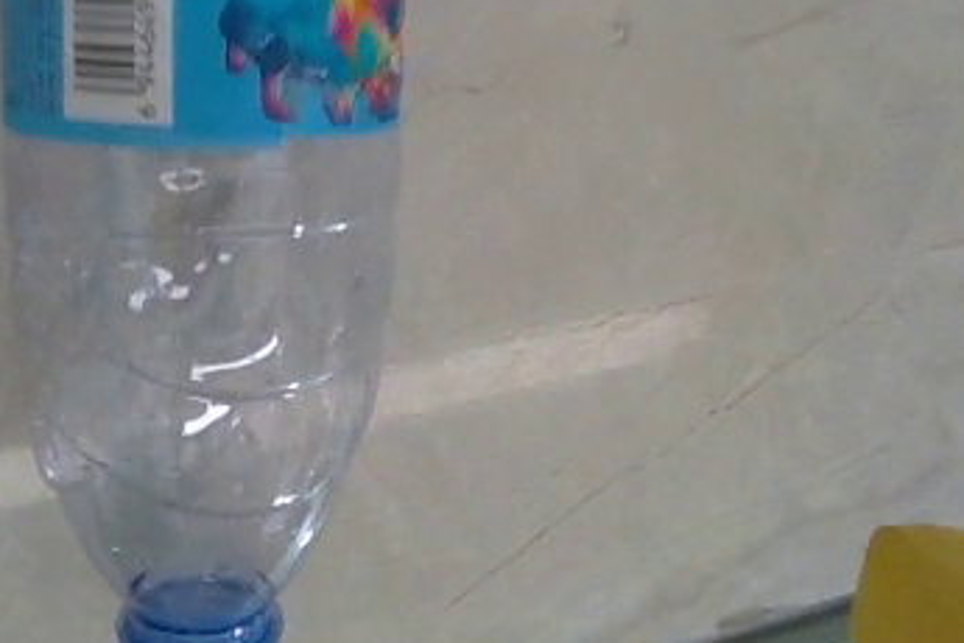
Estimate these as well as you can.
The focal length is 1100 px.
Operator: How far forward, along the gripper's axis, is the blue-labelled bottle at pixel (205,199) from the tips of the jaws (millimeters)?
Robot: About 82 millimeters.
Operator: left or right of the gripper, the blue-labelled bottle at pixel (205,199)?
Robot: Left.
